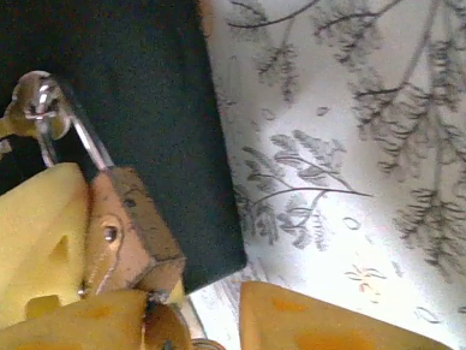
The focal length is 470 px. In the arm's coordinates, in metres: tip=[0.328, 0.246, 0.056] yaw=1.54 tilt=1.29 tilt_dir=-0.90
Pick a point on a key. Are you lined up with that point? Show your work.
Key: pixel (167, 327)
Where the gripper would land if lowered vertically: (370, 230)
Gap right in the image ≈ 0.000 m
Gap up in the image ≈ -0.016 m
Image right, in the arm's axes = (cos(yaw), sin(yaw)) = (cos(1.54), sin(1.54)) = (0.031, 1.000)
Image up, in the arm's axes = (-sin(yaw), cos(yaw)) = (-1.000, 0.031)
Move = gap right × image right + gap up × image up = 0.000 × (0.031, 1.000) + (-0.016) × (-1.000, 0.031) = (0.016, 0.000) m
New position = tip + move = (0.328, 0.246) + (0.016, 0.000) = (0.344, 0.246) m
Distance to move = √(0.016² + 0.000²) = 0.016 m
Lined up (within 0.02 m)? 0.016 < 0.02, so yes
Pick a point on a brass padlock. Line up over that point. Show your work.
Brass padlock: pixel (136, 243)
Where the gripper would land if lowered vertically: (370, 230)
Gap right in the image ≈ -0.016 m
Gap up in the image ≈ -0.001 m
Image right, in the arm's axes = (cos(yaw), sin(yaw)) = (cos(1.54), sin(1.54)) = (0.031, 1.000)
Image up, in the arm's axes = (-sin(yaw), cos(yaw)) = (-1.000, 0.031)
Move = gap right × image right + gap up × image up = -0.016 × (0.031, 1.000) + (-0.001) × (-1.000, 0.031) = (0.001, -0.016) m
New position = tip + move = (0.328, 0.246) + (0.001, -0.016) = (0.329, 0.230) m
Distance to move = √(0.001² + (-0.016)²) = 0.016 m
Already lined up (within 0.02 m)? 0.016 < 0.02, so yes
